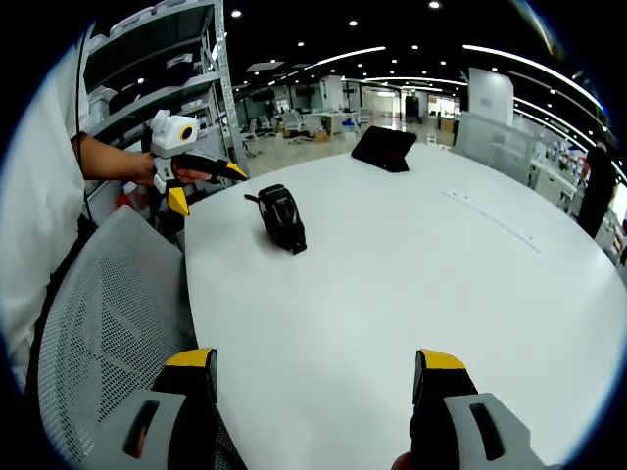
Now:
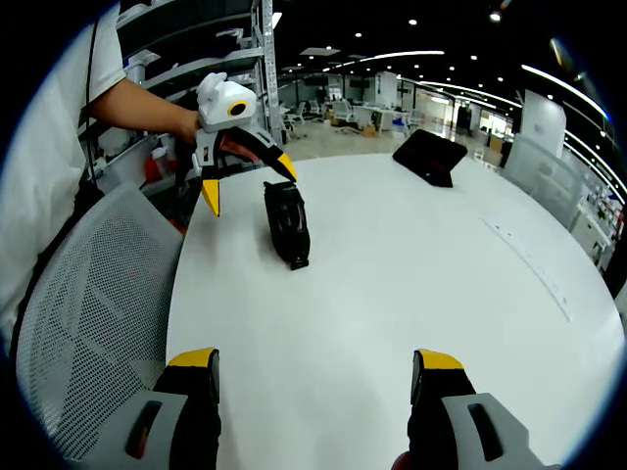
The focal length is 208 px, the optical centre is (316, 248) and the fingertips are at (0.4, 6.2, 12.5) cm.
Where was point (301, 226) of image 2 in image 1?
[295, 217]
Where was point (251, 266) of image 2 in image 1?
[257, 259]
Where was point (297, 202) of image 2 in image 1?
[289, 197]
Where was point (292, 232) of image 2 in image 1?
[289, 223]
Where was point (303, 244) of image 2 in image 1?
[299, 232]
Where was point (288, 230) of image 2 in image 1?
[286, 222]
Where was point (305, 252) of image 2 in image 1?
[302, 238]
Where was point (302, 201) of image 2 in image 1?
[291, 197]
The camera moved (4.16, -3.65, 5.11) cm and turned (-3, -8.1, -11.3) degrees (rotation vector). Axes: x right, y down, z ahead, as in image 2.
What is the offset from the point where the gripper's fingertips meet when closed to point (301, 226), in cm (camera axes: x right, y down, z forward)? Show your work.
Match in image 1: (295, 217)
Lens distortion: small
With the camera's turn undone = (295, 217) rotated by (3, 8.1, 11.3) degrees = (332, 205)
Shift in x = 332 - 301 = 31 px
Pixels from centre = 332 - 316 = 16 px
Depth = (focal length * move right - pixels from centre * move ahead) / shift = (208 * 4.16 - 16 * 5.11) / 31 = (865.28 - 81.76) / 31 = 783.52 / 31 = 25.3 cm
Right of the camera = (x - centre x) * depth / focal length = (301 - 316) * 25.3 / 208 = -1.8 cm
Down from the camera = (y - centre y) * depth / focal length = (226 - 248) * 25.3 / 208 = -2.7 cm
From the fingertips = (right, down, depth) - fingertips = (-1.8, -2.7, 25.3) - (0.4, 6.2, 12.5) = (-2.2, -8.9, 12.8) cm
Between the fingers? no
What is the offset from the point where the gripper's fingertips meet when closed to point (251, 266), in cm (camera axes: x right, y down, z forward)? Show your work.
Match in image 1: (257, 259)
Lens distortion: small
With the camera's turn undone = (257, 259) rotated by (3, 8.1, 11.3) degrees = (288, 239)
Shift in x = 288 - 251 = 37 px
Pixels from centre = 288 - 316 = -28 px
Depth = (focal length * move right - pixels from centre * move ahead) / shift = (208 * 4.16 - (-28) * 5.11) / 37 = (865.28 - (-143.08)) / 37 = 1008.36 / 37 = 27.3 cm
Right of the camera: about -8.9 cm
Down from the camera: about 2.5 cm
From the fingertips = (right, down, depth) - fingertips = (-8.9, 2.5, 27.3) - (0.4, 6.2, 12.5) = (-9.3, -3.7, 14.8) cm
Between the fingers? no
